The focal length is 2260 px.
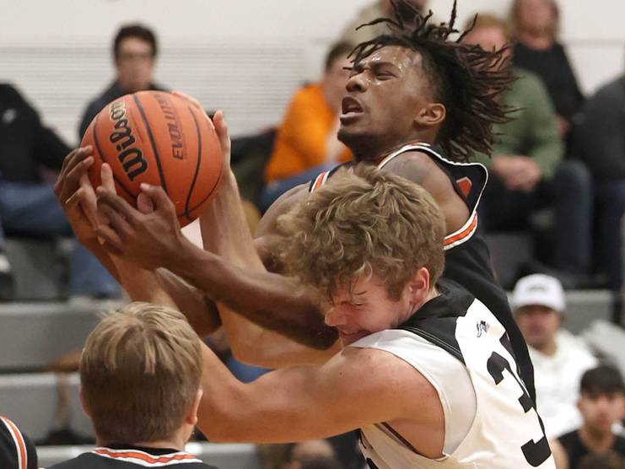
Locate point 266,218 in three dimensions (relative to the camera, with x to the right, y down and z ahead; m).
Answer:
(-0.13, -0.05, 6.54)

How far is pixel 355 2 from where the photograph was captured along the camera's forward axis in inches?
597

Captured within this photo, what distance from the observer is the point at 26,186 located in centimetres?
1251

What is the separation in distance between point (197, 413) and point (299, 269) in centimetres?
40

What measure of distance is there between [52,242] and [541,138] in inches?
129

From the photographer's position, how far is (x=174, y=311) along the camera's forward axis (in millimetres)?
4591

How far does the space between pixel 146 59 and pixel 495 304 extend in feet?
23.0

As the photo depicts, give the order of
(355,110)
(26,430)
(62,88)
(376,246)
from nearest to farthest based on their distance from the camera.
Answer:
(376,246), (355,110), (26,430), (62,88)

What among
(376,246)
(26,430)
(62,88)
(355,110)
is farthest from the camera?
(62,88)

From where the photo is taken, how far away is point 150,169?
5326 millimetres

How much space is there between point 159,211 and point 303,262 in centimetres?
40

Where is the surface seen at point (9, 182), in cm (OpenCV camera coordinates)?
(-169, -29, 1258)

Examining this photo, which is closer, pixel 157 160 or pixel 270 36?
pixel 157 160

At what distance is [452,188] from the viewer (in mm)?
5654

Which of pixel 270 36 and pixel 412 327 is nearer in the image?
pixel 412 327

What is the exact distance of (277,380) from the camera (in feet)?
16.6

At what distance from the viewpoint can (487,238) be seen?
14.2 m

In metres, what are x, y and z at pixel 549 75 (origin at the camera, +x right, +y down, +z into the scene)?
(1.57, -1.05, 14.99)

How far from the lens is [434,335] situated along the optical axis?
500 cm

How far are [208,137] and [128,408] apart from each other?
1.48m

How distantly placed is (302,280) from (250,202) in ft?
26.3

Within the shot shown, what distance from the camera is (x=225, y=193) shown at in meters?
5.89

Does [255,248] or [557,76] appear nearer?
[255,248]
